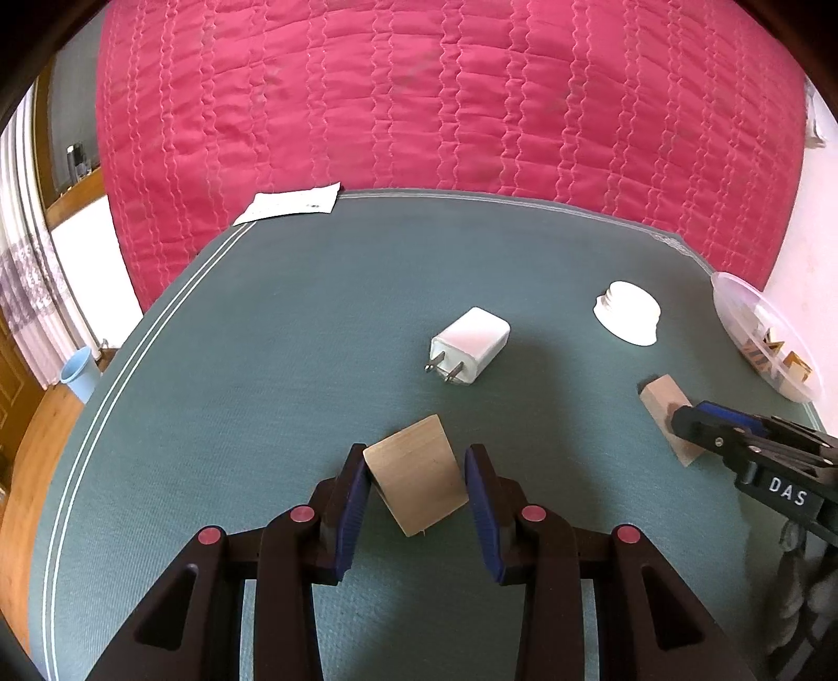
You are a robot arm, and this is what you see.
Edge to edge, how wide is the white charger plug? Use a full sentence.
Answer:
For the white charger plug, the width is 31mm.
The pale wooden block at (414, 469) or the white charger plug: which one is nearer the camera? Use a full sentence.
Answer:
Of the pale wooden block at (414, 469) and the white charger plug, the shallower in depth is the pale wooden block.
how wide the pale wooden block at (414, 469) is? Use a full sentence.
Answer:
The estimated width of the pale wooden block at (414, 469) is 29mm.
